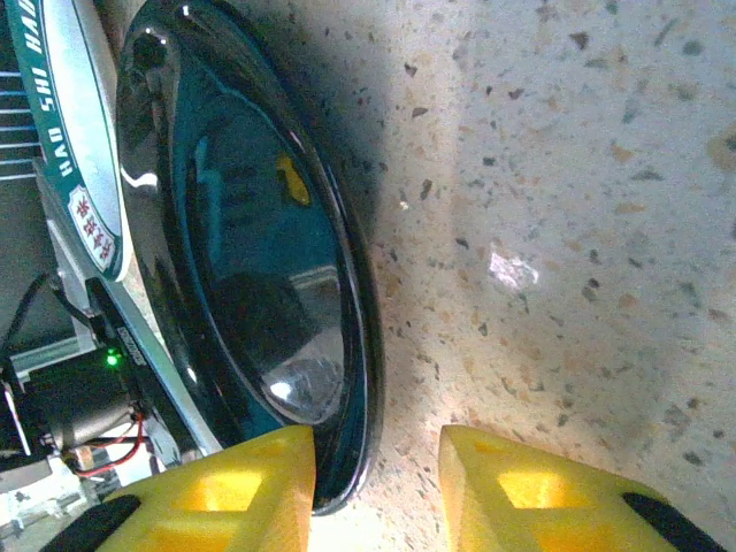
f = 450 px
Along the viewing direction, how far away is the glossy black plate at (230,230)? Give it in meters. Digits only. 0.138
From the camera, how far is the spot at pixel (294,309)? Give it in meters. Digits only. 0.124
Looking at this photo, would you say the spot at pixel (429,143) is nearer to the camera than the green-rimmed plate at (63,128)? Yes.
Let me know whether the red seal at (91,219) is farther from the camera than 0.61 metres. No.
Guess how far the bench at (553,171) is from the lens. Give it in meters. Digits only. 0.068
